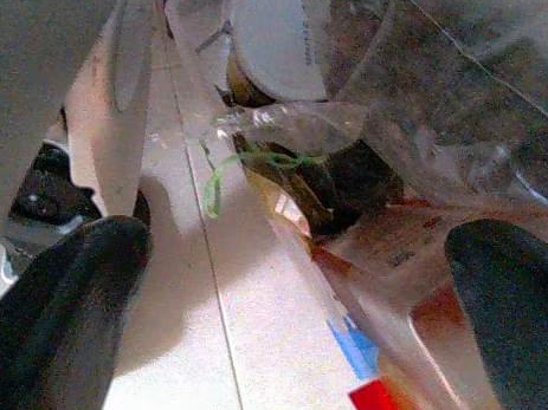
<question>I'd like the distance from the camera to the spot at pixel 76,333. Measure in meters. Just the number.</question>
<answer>0.068</answer>
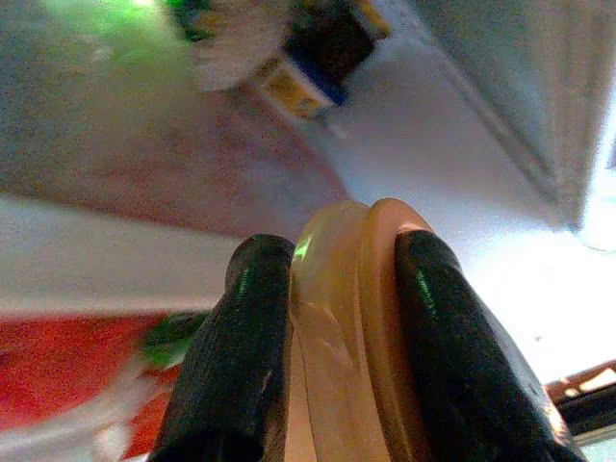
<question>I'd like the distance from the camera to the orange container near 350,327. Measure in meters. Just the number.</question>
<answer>0.070</answer>
